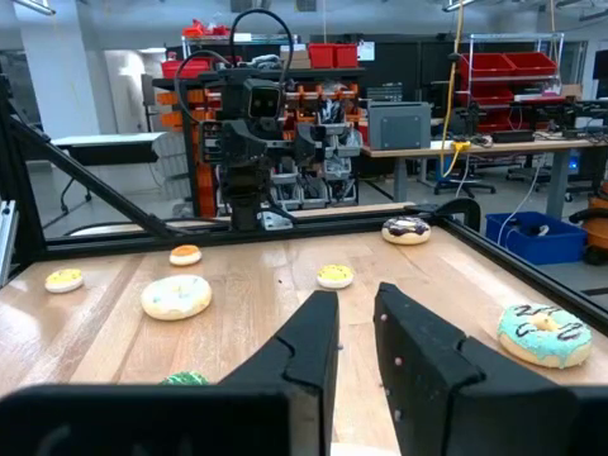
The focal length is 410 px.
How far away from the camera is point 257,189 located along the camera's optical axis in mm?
722

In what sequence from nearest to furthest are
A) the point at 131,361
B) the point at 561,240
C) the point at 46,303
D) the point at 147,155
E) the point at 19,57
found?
the point at 131,361
the point at 46,303
the point at 561,240
the point at 147,155
the point at 19,57

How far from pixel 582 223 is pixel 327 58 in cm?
190.1

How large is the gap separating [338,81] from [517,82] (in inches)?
82.52

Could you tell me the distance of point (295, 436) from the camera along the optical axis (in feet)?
0.120

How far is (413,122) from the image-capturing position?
2225 mm

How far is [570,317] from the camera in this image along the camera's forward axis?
1.239ft

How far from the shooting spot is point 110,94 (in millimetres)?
4371

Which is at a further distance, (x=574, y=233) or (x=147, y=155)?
(x=147, y=155)

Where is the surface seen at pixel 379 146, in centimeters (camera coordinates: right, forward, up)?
(41.3, 222.6, 44.6)

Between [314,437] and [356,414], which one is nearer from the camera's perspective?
[314,437]

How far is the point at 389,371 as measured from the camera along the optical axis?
8.9 centimetres

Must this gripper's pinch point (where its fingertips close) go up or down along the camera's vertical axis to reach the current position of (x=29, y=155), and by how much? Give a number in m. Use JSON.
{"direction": "up", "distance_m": 0.130}

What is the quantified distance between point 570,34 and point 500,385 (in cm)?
566.3

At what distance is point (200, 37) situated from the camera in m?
3.323

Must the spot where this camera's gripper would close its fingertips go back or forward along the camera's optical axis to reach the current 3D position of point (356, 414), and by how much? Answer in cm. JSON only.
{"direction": "forward", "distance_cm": 21.1}

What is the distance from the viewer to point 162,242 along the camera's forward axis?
699mm

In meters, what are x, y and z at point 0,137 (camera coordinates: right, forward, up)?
(-0.444, 0.607, 0.133)

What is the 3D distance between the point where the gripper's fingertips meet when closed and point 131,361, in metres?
0.365

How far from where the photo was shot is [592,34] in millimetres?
4381

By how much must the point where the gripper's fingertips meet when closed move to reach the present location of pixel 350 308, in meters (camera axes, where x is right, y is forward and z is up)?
(0.041, 0.375, -0.076)

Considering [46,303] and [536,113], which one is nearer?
[46,303]

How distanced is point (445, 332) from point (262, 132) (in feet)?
1.724

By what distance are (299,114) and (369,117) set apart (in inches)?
14.72

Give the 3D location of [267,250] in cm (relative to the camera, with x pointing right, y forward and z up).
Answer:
(-5.9, 67.9, -3.7)

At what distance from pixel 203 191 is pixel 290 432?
2502 millimetres

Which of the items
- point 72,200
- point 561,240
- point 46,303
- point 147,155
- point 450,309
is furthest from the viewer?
point 72,200
